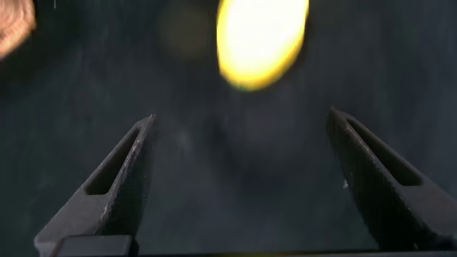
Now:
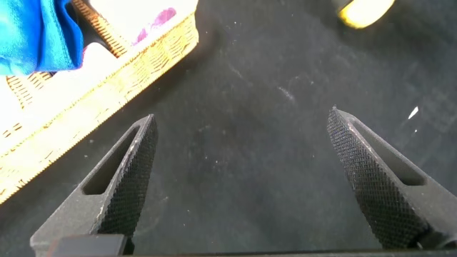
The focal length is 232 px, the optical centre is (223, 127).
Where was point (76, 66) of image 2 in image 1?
out of view
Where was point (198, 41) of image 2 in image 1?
[26, 21]
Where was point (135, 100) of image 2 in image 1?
out of view
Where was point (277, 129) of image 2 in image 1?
[153, 193]
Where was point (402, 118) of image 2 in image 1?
[332, 183]
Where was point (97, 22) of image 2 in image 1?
out of view
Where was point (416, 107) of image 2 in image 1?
hidden
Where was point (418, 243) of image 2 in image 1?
on the gripper
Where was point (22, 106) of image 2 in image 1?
out of view
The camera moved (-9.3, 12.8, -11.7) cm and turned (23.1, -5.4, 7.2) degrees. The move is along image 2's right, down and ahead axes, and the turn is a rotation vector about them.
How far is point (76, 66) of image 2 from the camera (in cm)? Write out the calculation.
Match in image 1: out of view, so can't triangulate
Estimated depth ≈ 23.8 cm
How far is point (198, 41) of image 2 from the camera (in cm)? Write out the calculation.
Match in image 1: (26, 21)
Lens distortion: small
Corrected for the turn = (26, 21) rotated by (-23.1, 5.4, -7.2) degrees = (68, 145)
Parallax in x = 68 - 198 = -130 px
Pixels from centre = 68 - 223 = -155 px
Depth = (focal length · move right - pixels from centre · move ahead) / parallax = (232 · (-9.3) - (-155) · (-11.7)) / (-130) = (-2157.6 - 1813.5) / (-130) = -3971.1 / (-130) = 30.5 cm
